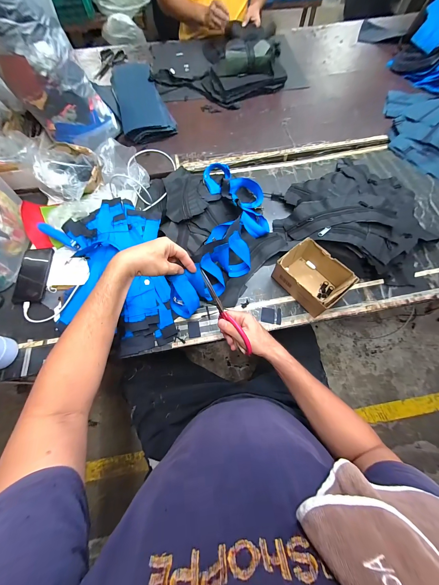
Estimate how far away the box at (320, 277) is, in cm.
56.3
